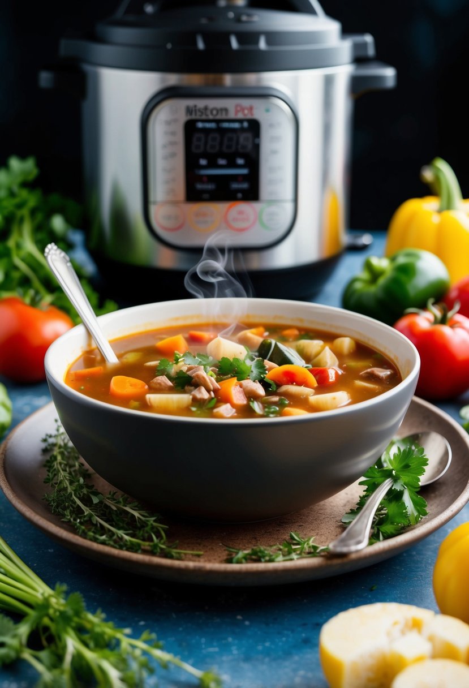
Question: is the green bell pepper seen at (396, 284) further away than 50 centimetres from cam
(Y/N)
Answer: Y

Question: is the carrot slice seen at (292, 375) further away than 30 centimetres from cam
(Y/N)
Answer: Y

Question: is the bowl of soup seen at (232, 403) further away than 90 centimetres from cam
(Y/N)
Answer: N

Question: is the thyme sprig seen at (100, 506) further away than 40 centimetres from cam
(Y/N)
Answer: Y

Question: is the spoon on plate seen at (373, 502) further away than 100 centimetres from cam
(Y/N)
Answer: N

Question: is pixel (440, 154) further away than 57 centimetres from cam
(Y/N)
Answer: Y

